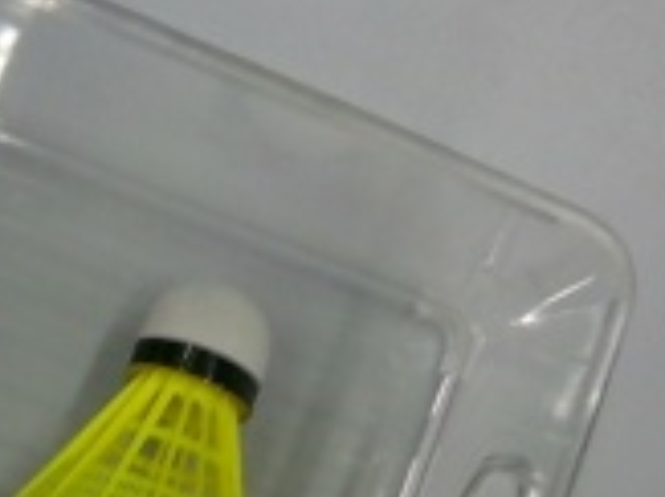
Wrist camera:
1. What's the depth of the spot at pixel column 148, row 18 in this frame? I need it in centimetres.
20.9 centimeters
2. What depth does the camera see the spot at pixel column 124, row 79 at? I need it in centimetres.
20.5 centimeters
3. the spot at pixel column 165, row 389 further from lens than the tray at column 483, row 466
no
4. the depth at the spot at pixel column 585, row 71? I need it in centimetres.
22.5 centimeters
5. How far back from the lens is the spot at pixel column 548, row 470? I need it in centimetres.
20.5 centimeters
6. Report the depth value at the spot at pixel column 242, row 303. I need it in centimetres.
19.0 centimeters
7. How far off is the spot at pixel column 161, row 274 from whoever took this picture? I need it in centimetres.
19.8 centimeters
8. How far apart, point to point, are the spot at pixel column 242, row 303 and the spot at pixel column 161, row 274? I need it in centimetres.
2.1 centimeters
